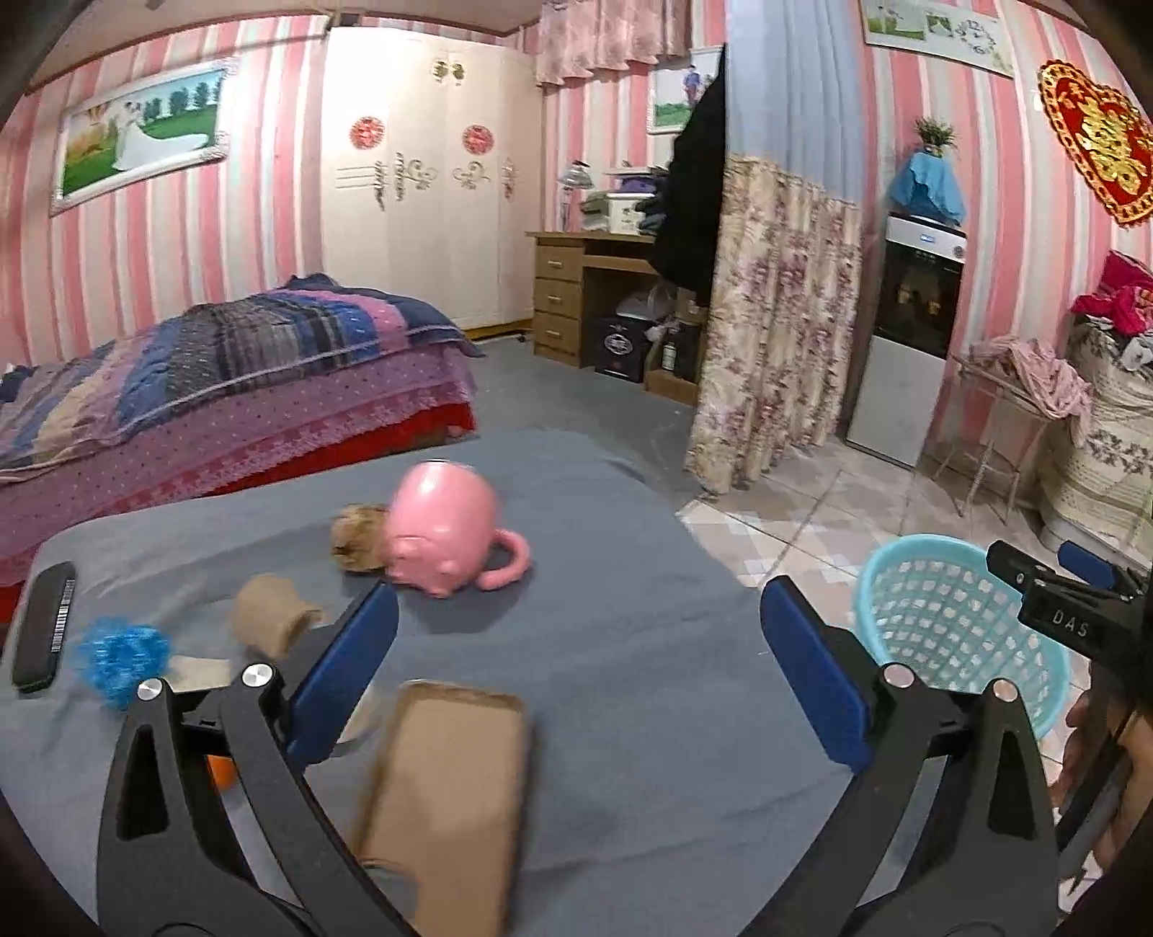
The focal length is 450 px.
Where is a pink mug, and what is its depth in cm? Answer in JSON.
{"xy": [438, 528], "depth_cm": 26.9}
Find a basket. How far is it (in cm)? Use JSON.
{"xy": [935, 610], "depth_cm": 34.3}
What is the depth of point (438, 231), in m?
2.364
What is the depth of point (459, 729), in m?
0.199
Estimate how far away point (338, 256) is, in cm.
200.7
